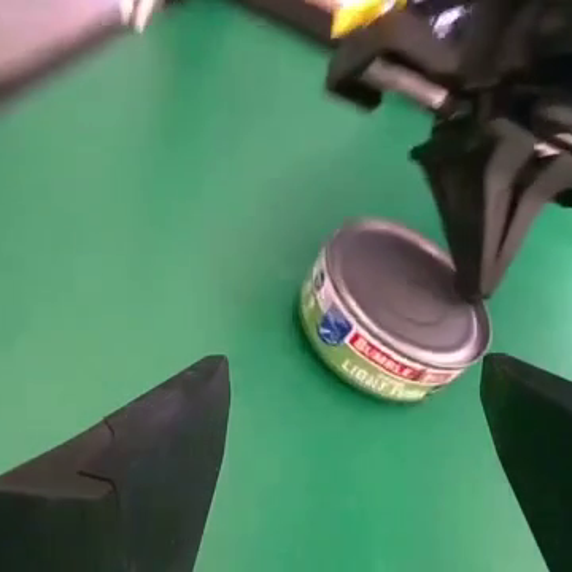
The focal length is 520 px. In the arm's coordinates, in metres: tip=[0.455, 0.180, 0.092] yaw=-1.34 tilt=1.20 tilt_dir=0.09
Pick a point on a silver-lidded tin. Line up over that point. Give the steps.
Silver-lidded tin: pixel (396, 312)
Spot straight below the gripper: (254, 536)
Gap right in the picture ≈ 0.043 m
Gap up in the picture ≈ 0.081 m
Picture right, in the arm's axes = (cos(yaw), sin(yaw)) = (cos(-1.34), sin(-1.34)) = (0.229, -0.973)
Picture up, in the arm's axes = (-sin(yaw), cos(yaw)) = (0.973, 0.229)
Move = gap right × picture right + gap up × picture up = 0.043 × (0.229, -0.973) + 0.081 × (0.973, 0.229) = (0.089, -0.023) m
Goal = tip + move = (0.455, 0.180) + (0.089, -0.023) = (0.544, 0.157) m
Length of the move = √(0.089² + (-0.023)²) = 0.092 m
Lined up already (within 0.02 m)? 0.092 ≥ 0.02, so no
